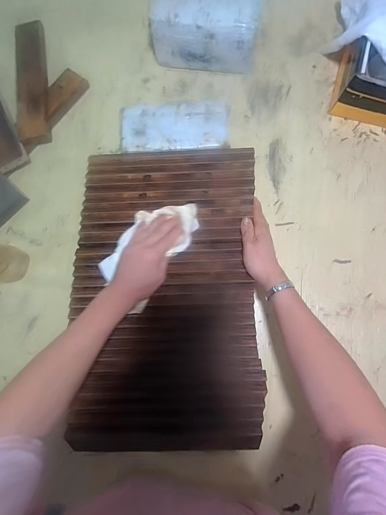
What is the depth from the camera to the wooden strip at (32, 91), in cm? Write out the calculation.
Opposite edges: (27, 22), (34, 146)
Physical size across the line of sight ≈ 26.7 cm
Size in pixels = √((34 - 27)² + (146 - 22)²) = 124 px
Focal length ≈ 250 px
Depth = focal length · physical size / size in pixels = 250 · 26.7 / 124 = 53.8 cm
